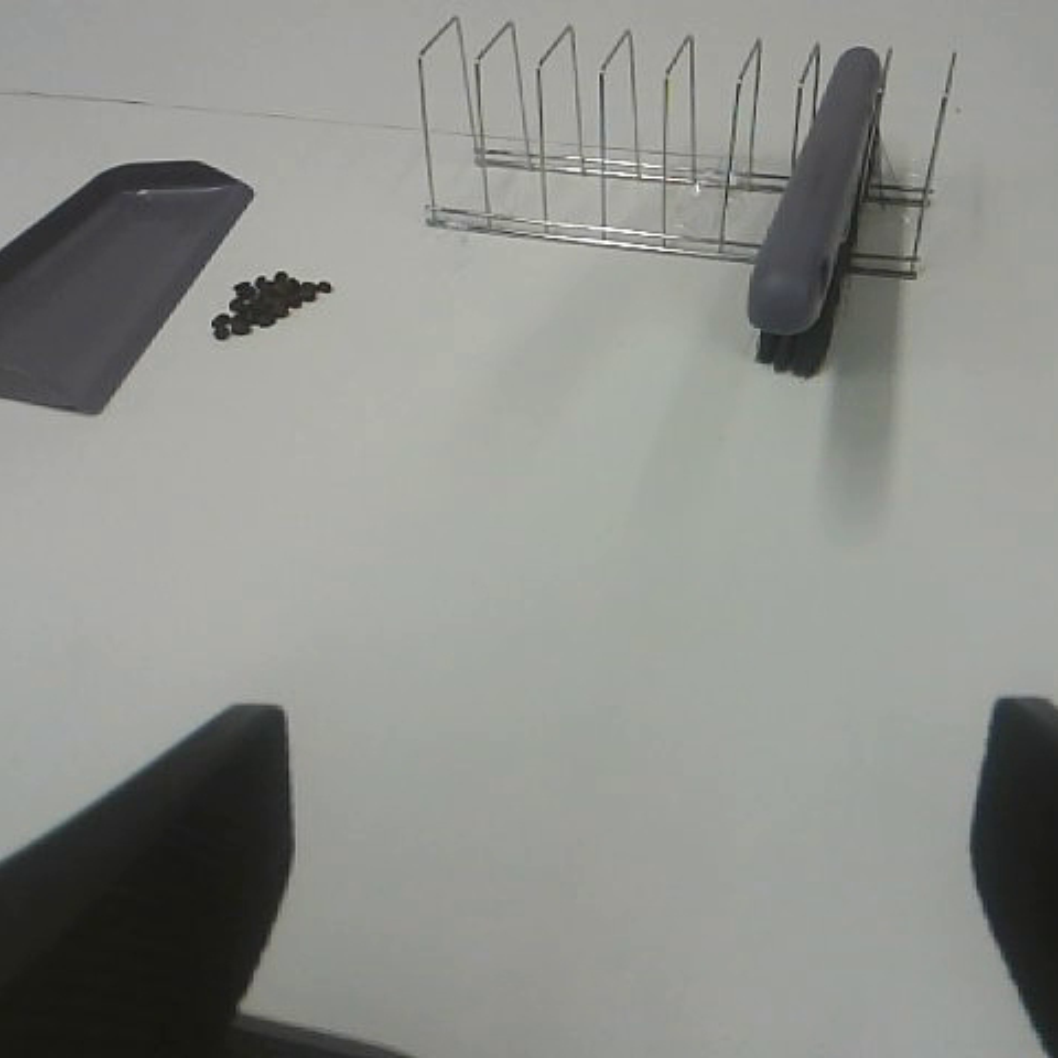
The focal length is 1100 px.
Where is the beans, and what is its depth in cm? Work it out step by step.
Location: (270, 305)
Opposite edges: (213, 320), (316, 282)
Size in the image = sqrt((316 - 213)^2 + (320 - 282)^2) = 110 px
Actual size: about 6.0 cm
Depth = focal length * actual size / size in the image = 1100 * 6.0 / 110 = 60.0 cm
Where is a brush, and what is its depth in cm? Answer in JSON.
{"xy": [814, 201], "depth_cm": 48.2}
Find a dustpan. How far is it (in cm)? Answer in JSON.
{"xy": [62, 300], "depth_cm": 61.8}
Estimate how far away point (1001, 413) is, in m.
0.552
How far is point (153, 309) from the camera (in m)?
0.607
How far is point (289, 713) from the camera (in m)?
0.426
